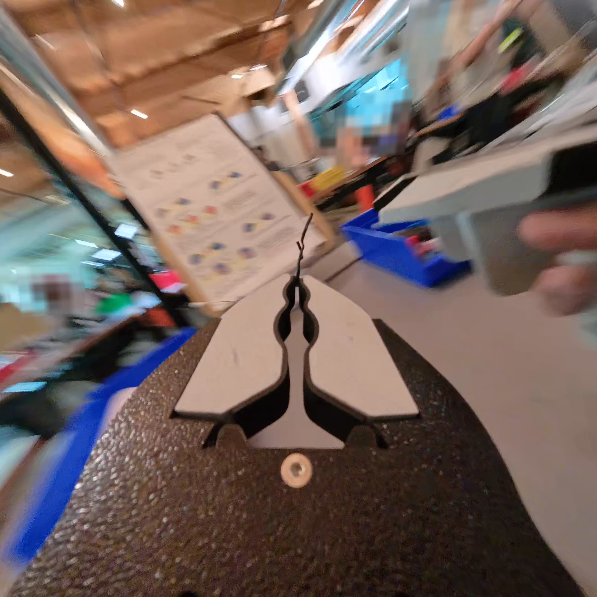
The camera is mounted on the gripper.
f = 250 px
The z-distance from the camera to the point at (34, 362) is 165.2 centimetres.
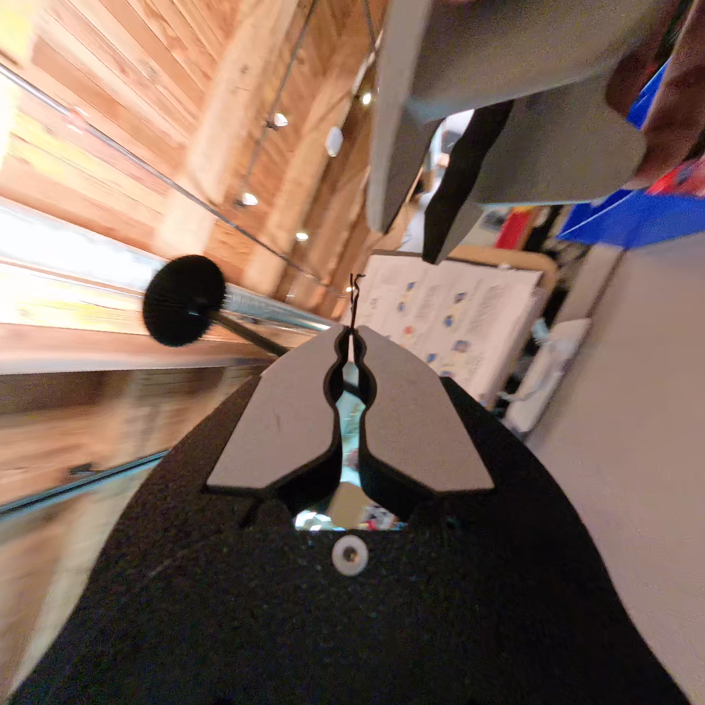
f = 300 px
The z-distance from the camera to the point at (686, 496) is 21.3 centimetres.
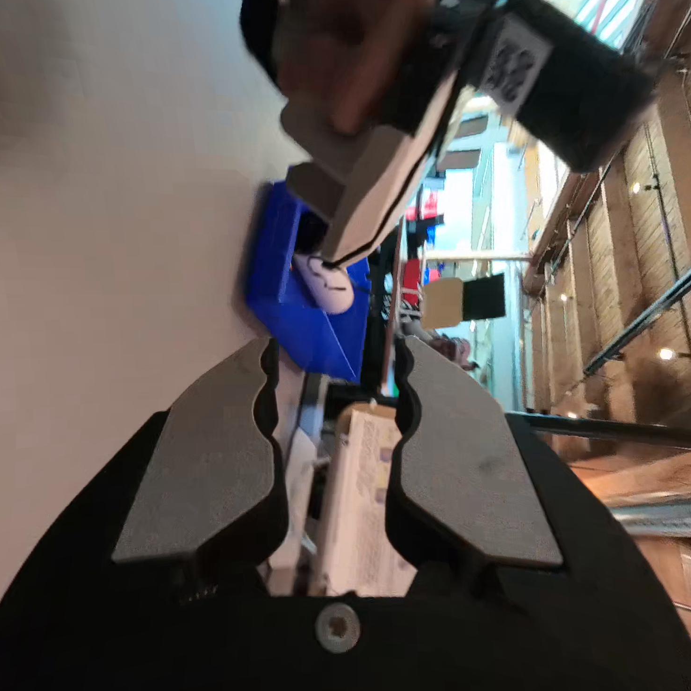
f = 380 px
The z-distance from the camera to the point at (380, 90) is 15.8 centimetres.
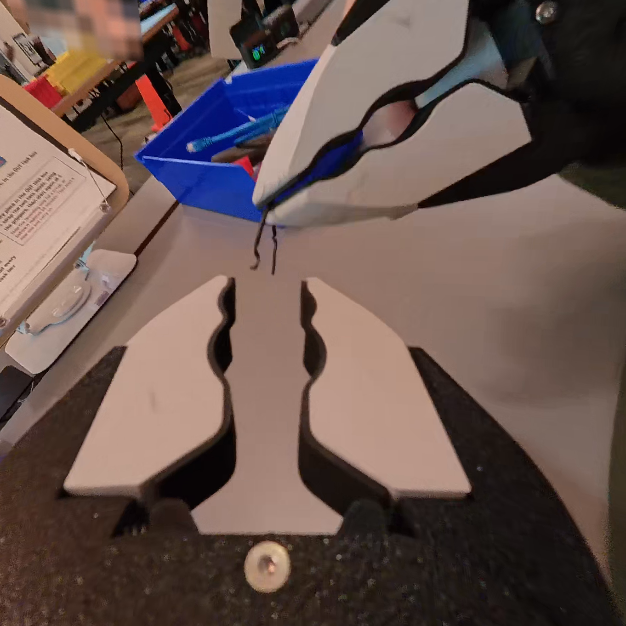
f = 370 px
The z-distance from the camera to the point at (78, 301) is 53.0 centimetres.
